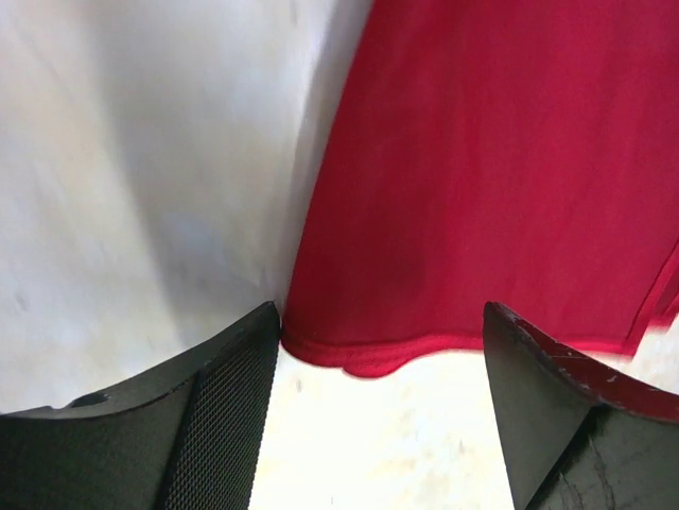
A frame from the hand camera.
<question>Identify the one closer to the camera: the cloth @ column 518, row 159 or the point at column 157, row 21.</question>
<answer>point at column 157, row 21</answer>
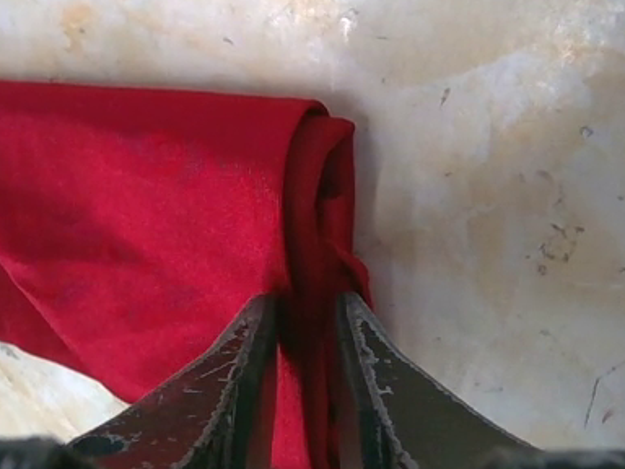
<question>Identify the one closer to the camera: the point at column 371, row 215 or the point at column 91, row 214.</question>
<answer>point at column 371, row 215</answer>
